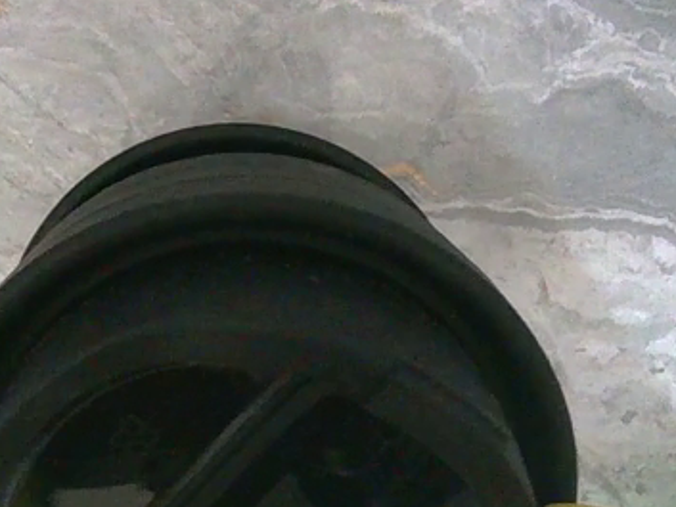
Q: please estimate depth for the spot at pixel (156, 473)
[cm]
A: 8.5 centimetres.
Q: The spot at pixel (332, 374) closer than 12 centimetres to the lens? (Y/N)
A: Y.
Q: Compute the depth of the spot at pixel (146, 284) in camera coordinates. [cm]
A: 8.6 centimetres.
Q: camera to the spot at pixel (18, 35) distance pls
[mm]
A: 152 millimetres.
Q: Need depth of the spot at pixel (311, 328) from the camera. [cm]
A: 7.9 centimetres.
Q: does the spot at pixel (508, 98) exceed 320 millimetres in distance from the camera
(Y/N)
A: N.
